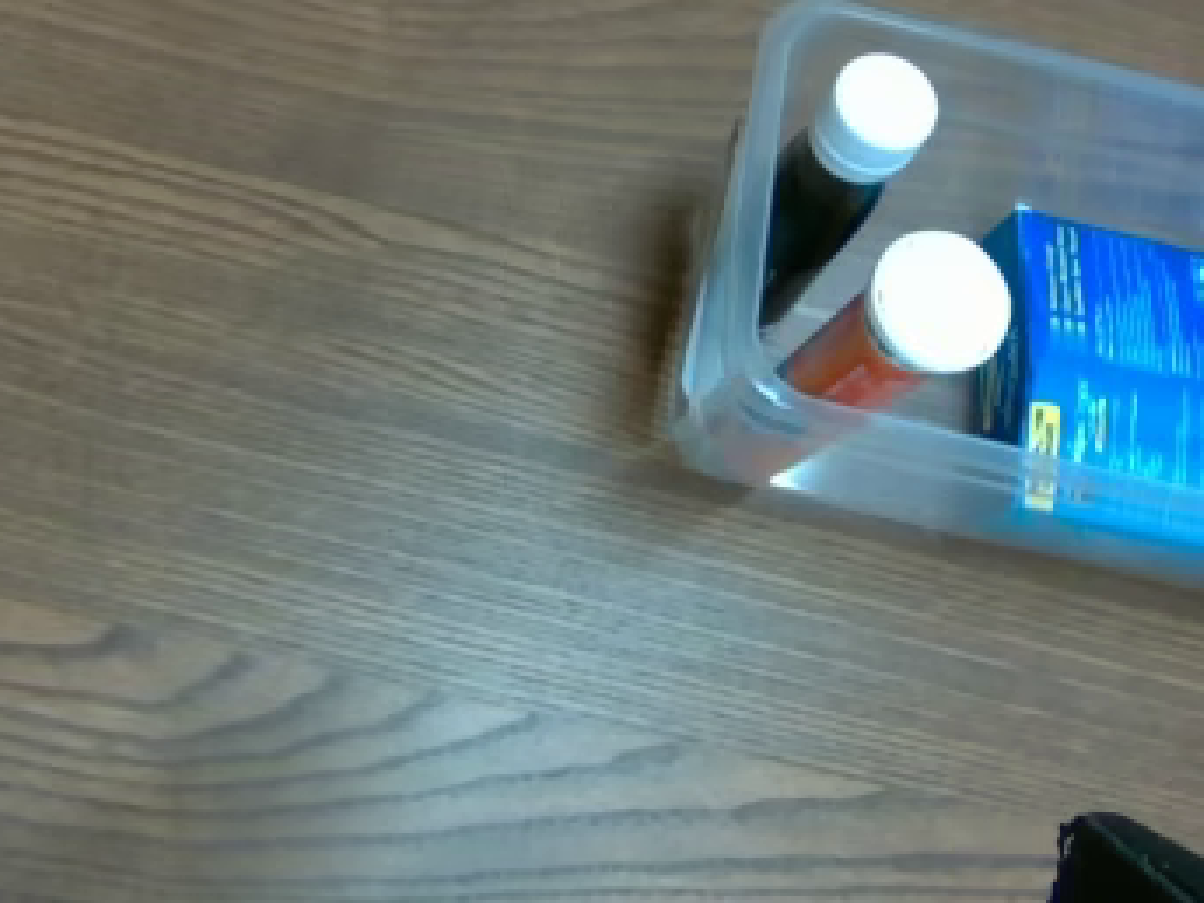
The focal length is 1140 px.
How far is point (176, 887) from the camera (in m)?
0.333
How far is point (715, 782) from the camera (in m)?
0.365
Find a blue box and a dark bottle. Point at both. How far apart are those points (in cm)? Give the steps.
Blue box: pixel (1104, 390), depth ≈ 38.1 cm
Dark bottle: pixel (869, 131), depth ≈ 30.3 cm
Offset across the image ≈ 12.3 cm
Depth offset = 38.1 − 30.3 = 7.8 cm
Straight-line distance = √(offset across the image² + depth offset²) = √(12.3² + 7.8²) = 14.6 cm
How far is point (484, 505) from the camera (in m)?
0.379
